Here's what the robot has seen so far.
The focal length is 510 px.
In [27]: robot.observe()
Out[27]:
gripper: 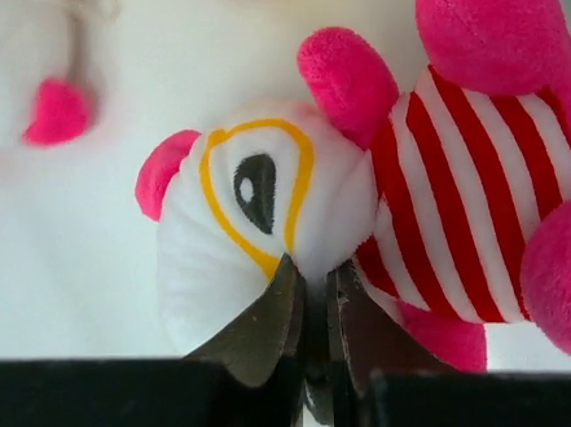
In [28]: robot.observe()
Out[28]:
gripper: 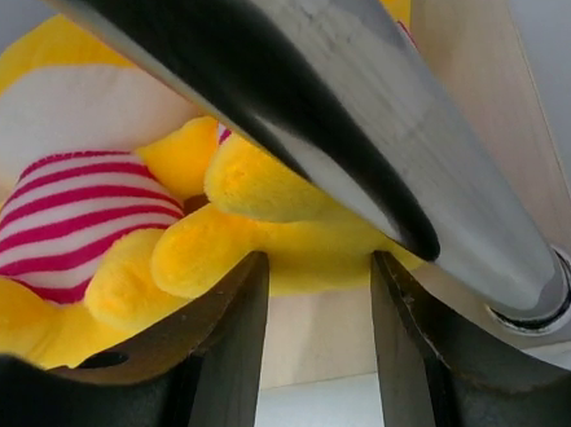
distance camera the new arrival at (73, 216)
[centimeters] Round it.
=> 20
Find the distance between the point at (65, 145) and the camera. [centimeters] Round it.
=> 22
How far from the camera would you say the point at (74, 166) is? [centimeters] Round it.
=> 22
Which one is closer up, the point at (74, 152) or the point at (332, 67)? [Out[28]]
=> point at (332, 67)
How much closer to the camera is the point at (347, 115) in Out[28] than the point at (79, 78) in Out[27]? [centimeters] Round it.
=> 22
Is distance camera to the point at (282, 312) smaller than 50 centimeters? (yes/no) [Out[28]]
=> yes
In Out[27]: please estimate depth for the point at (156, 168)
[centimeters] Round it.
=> 19
